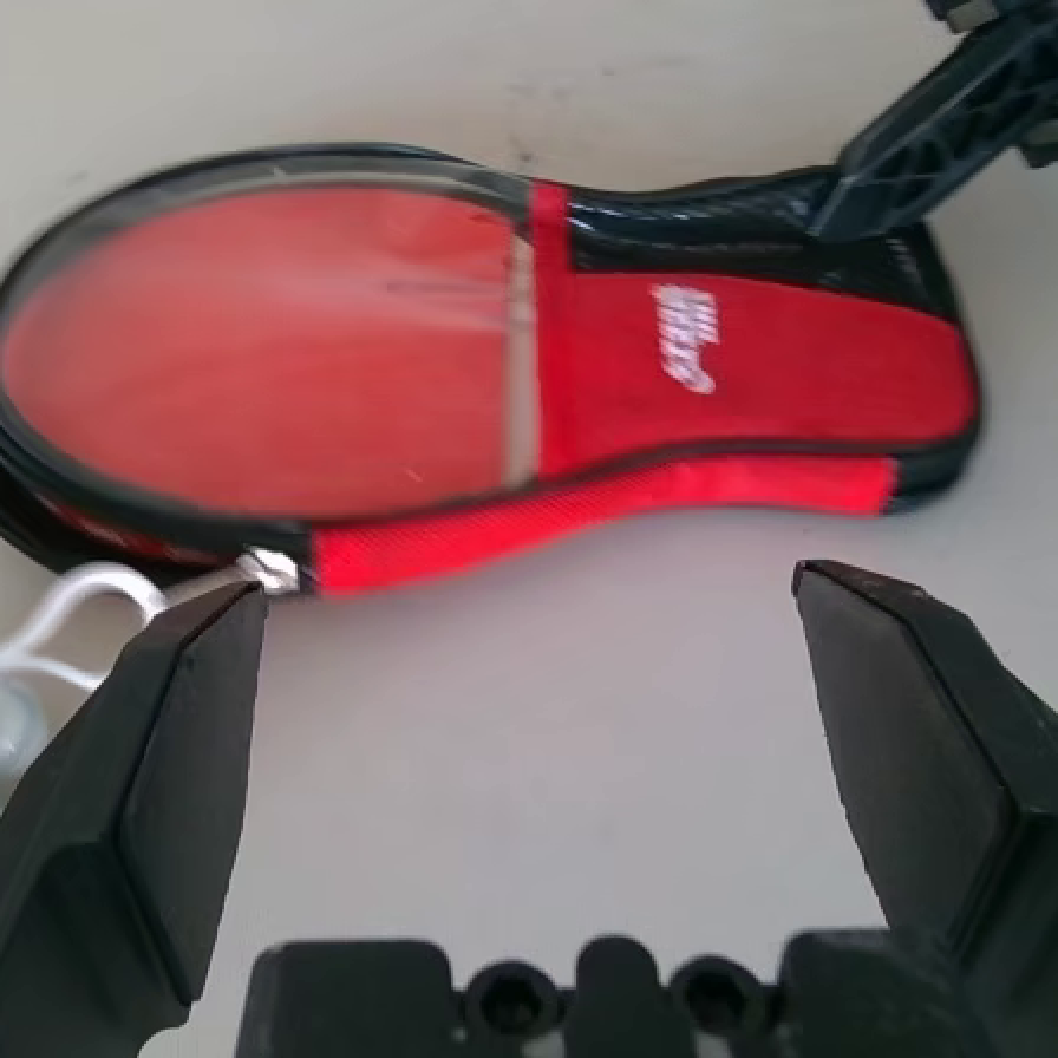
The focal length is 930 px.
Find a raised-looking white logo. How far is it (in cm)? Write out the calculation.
Pixel: (688, 336)
Endpoints: (660, 340), (717, 336)
Apparent span = √((717 − 660)² + (340 − 336)²) = 57 px
Physical span ≈ 1.6 cm
Distance from the camera = focal length × physical span / apparent span = 930 × 1.6 / 57 = 26.1 cm
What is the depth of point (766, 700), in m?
0.22
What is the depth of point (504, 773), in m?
0.20
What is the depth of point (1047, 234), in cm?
33.3
